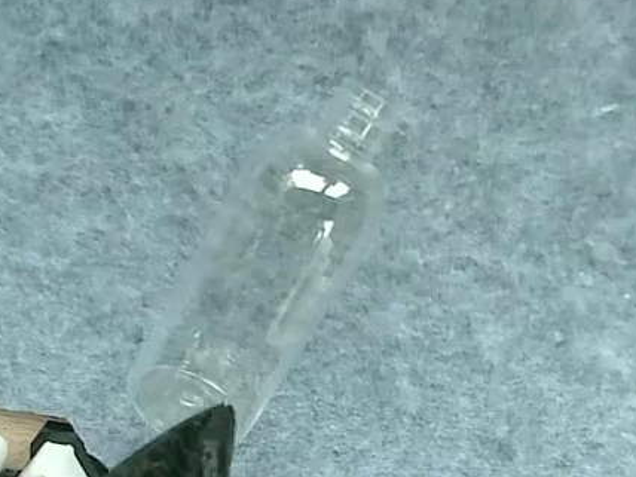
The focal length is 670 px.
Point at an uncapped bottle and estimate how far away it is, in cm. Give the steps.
Pixel: (272, 275)
Endpoints: (210, 229), (331, 299)
Apparent size = sqrt((331 - 210)^2 + (299 - 229)^2) = 140 px
Actual size: about 4.5 cm
Distance from the camera = focal length * actual size / apparent size = 670 * 4.5 / 140 = 21.5 cm
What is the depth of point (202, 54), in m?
0.194
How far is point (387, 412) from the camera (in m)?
0.232
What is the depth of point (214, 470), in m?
0.111
